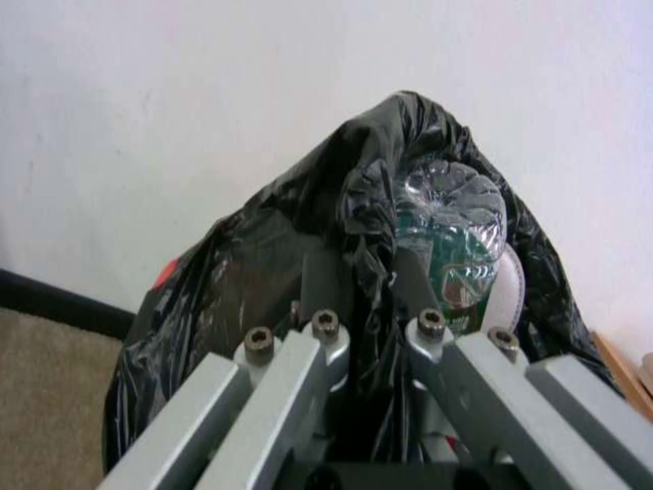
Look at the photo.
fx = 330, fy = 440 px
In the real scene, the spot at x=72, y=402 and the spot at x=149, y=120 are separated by 14 in, point to point.
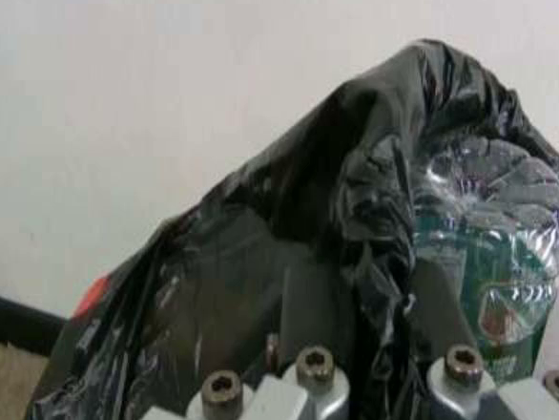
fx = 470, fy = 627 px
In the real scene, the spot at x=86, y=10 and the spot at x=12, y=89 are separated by 3 in, point to point.
